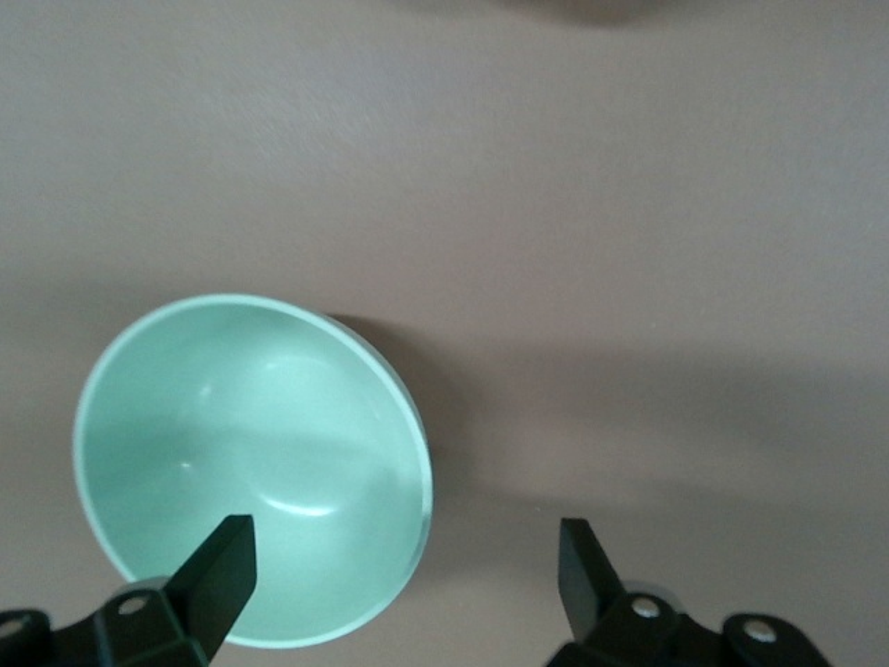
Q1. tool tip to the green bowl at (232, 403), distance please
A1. The fingertips are 0.116 meters from the green bowl at (232, 403).

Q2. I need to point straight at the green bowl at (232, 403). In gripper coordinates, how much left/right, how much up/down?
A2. The in-plane displacement from the gripper axis to the green bowl at (232, 403) amounts to 0.084 meters left and 0.021 meters up.

